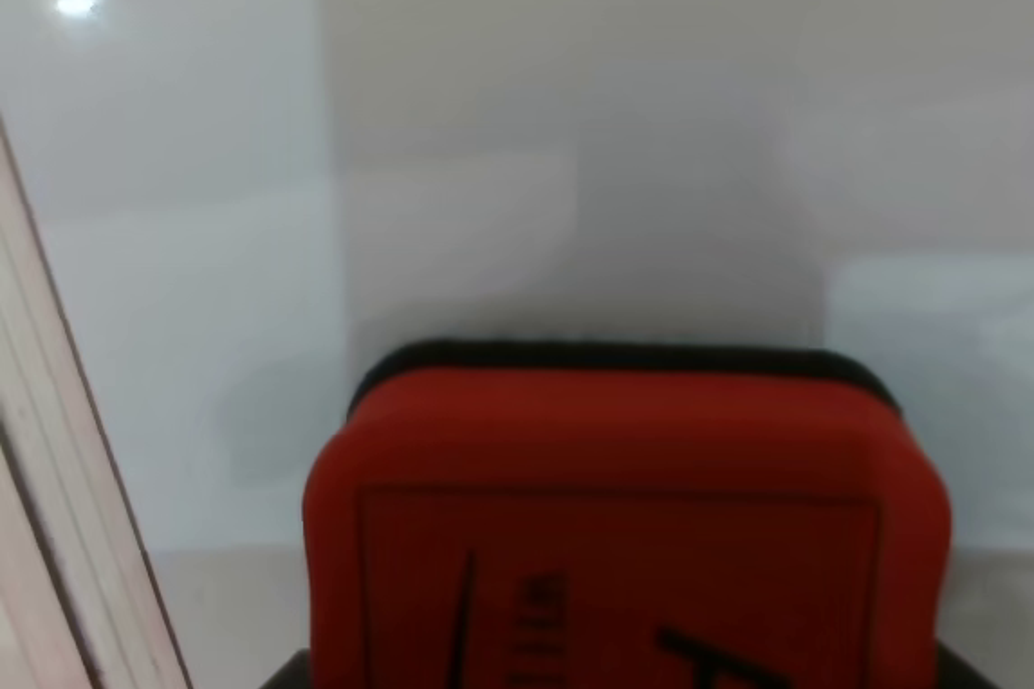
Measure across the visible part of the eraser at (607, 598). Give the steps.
True size ≈ 5.3 cm
Edge pixels: (311, 598), (939, 598)
Apparent size = 939 - 311 = 628 px
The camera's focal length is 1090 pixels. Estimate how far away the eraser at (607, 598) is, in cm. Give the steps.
Distance from the camera = focal length × true size / apparent size = 1090 × 5.3 / 628 = 9.2 cm
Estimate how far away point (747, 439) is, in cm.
8.9
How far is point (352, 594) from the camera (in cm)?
9.4
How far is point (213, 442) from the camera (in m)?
0.108
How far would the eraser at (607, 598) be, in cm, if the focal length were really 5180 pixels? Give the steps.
Distance from the camera = focal length × true size / apparent size = 5180 × 5.3 / 628 = 43.7 cm
